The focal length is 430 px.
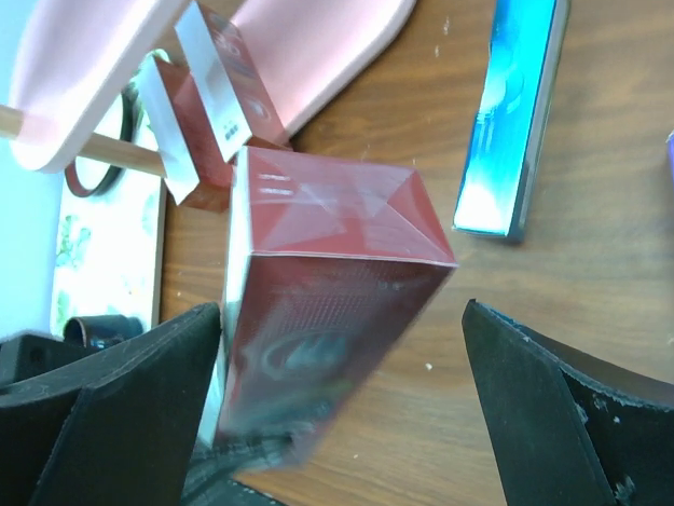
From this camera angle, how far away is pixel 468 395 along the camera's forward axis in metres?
0.323

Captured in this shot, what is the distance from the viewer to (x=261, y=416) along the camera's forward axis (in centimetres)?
17.0

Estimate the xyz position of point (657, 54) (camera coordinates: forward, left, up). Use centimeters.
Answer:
(27.2, -21.0, 13.0)

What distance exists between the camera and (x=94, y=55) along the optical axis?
32.4 centimetres

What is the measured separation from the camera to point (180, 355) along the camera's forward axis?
0.114 m

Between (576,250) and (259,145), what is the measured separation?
27.4 cm

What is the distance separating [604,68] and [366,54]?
0.192 m

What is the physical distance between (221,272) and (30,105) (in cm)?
24.4

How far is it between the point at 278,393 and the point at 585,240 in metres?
0.240

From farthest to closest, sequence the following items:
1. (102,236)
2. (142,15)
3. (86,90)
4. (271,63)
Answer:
(102,236) → (271,63) → (86,90) → (142,15)

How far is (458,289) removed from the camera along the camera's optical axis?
33.6 cm

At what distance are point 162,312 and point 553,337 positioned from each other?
0.477 meters

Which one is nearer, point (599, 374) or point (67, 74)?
point (599, 374)

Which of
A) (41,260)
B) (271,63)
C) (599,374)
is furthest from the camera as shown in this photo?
(41,260)

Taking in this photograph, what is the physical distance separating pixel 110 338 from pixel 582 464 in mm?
570

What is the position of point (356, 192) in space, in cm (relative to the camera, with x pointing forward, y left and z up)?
(11.8, -0.5, 1.7)

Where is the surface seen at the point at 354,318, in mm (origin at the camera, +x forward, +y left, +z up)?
(123, -5, -19)

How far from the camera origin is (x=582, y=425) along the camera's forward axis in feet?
0.247

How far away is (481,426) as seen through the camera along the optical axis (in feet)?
1.032

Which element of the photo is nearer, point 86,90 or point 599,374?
point 599,374

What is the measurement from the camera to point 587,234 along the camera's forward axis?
0.286 m

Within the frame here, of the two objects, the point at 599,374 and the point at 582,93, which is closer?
the point at 599,374

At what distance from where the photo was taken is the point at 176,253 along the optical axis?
0.565 m
